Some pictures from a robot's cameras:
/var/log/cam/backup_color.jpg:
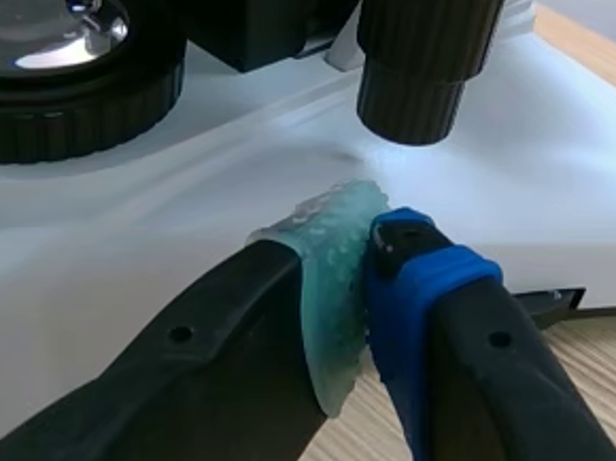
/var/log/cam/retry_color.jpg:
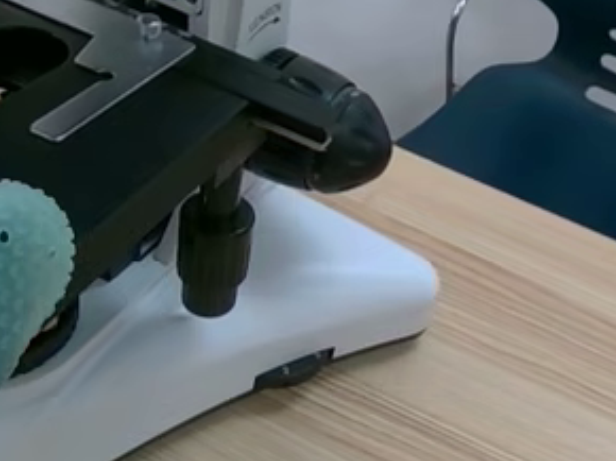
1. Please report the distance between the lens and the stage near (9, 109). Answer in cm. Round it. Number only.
25
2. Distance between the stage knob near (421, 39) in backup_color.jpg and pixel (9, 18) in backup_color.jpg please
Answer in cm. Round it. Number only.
8
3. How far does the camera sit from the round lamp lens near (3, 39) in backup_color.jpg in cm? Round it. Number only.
17
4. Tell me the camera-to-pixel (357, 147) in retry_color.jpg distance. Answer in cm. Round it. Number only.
34
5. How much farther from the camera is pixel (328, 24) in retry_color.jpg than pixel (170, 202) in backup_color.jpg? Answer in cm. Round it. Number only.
112
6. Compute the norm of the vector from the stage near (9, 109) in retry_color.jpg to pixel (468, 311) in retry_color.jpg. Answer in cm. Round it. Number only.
29
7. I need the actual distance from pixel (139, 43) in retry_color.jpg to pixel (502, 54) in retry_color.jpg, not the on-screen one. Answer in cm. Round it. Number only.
108
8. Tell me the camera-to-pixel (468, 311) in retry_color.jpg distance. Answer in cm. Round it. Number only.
46
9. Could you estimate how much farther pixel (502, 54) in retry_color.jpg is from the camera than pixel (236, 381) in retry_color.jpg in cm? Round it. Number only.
90
